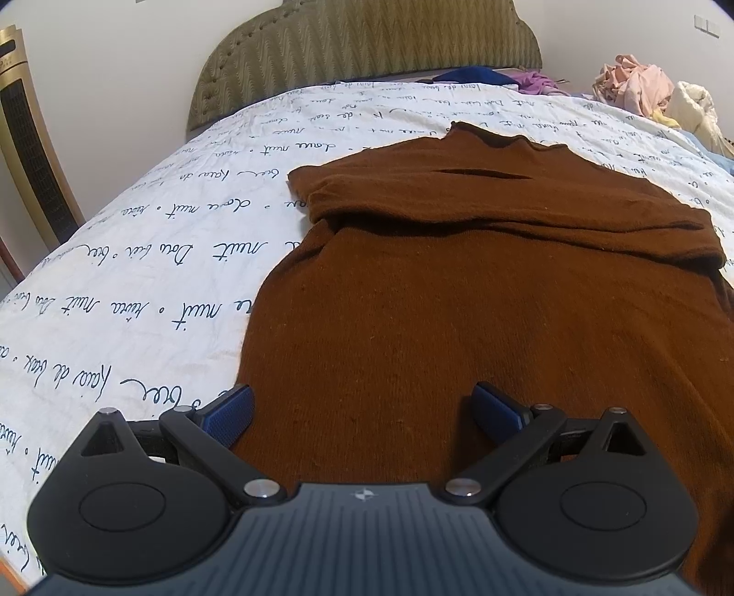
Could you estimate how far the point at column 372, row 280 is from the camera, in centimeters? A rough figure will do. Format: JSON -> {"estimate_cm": 21}
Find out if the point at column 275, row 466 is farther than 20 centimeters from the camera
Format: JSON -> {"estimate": false}
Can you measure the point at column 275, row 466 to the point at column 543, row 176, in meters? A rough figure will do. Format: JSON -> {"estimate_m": 0.36}
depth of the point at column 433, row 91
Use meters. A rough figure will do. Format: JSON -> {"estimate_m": 0.58}
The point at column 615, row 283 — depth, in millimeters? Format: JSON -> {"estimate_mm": 194}
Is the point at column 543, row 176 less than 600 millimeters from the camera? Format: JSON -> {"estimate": true}
